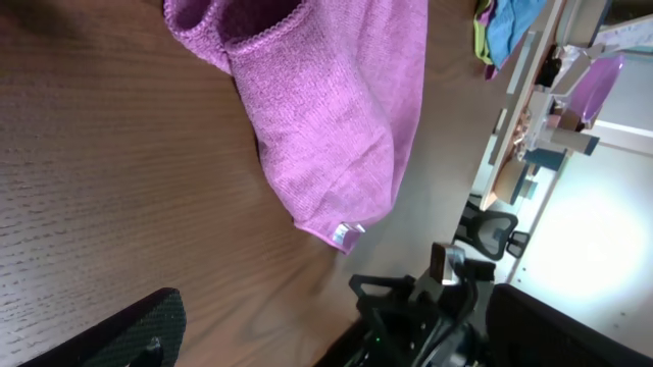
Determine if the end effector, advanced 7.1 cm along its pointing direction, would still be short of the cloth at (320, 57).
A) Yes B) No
A
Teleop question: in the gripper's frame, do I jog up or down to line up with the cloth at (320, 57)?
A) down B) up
B
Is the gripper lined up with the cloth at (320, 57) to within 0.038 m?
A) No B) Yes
A
